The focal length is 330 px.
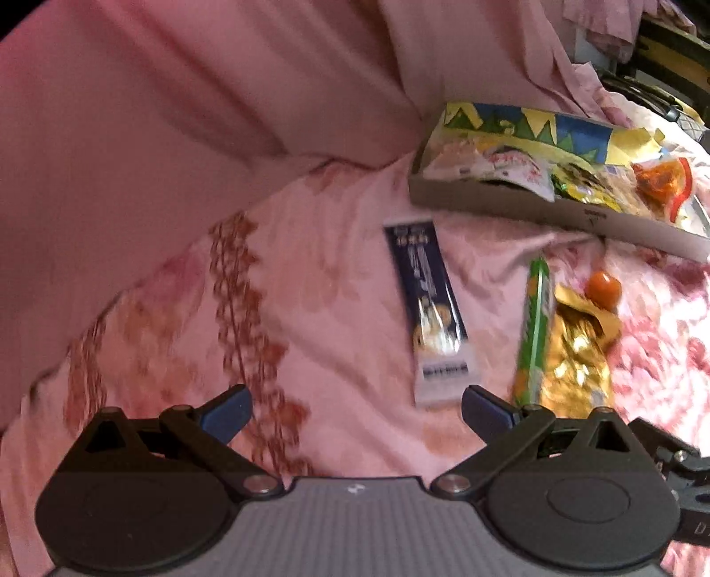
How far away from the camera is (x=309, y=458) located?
183mm

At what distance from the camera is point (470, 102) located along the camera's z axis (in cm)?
42.1

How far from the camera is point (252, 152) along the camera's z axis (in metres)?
0.390

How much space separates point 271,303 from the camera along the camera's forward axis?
25.5 cm

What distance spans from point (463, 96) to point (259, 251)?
418 mm

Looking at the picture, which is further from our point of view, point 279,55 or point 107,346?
point 279,55

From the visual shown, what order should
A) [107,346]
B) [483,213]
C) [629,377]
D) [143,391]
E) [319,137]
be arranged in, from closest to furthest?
1. [629,377]
2. [143,391]
3. [107,346]
4. [483,213]
5. [319,137]

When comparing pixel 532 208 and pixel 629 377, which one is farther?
pixel 532 208

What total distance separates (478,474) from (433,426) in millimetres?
133

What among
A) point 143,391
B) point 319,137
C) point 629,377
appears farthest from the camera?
point 319,137

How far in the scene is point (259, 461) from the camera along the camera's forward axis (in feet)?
0.609

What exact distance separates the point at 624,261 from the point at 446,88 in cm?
38.5

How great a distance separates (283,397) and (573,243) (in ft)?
0.935

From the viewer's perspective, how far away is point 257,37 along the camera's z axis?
0.887 ft

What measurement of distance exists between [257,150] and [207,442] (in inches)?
16.14

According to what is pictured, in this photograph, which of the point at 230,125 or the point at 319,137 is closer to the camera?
the point at 230,125

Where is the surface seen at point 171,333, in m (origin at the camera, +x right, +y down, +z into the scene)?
(-0.158, 0.023, 0.248)

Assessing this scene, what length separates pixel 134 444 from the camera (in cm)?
6.3

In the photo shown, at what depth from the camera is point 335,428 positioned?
19.3 cm

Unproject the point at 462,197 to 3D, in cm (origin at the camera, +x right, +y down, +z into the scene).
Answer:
(9.8, -10.3, 28.8)

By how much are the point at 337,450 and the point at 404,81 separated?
48.9 cm

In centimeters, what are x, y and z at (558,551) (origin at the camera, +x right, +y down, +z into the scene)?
(3.3, 4.0, 3.5)

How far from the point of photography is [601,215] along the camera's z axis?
23.5 cm
